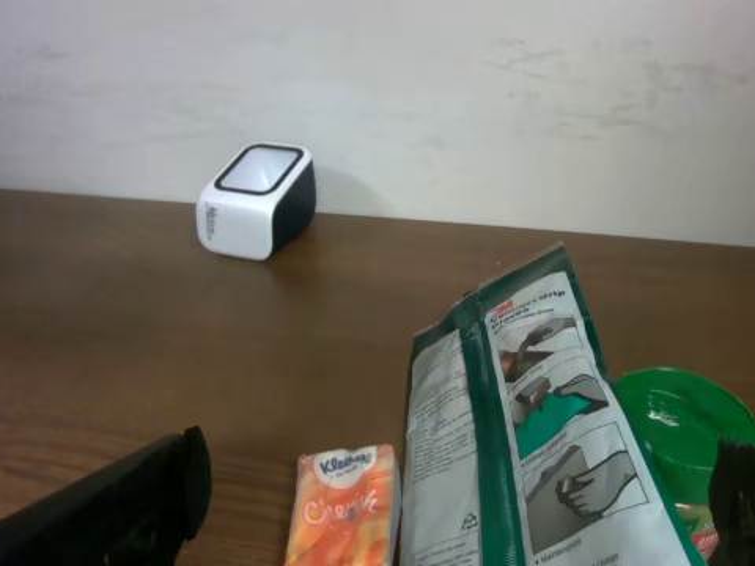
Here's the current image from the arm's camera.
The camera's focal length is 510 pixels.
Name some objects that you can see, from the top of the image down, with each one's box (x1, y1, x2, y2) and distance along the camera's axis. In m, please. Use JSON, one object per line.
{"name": "white wall thermostat", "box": [197, 143, 316, 259], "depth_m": 0.510}
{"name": "green and white packet", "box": [400, 245, 703, 566], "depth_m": 0.245}
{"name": "orange tissue pack", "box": [285, 445, 400, 566], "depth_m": 0.255}

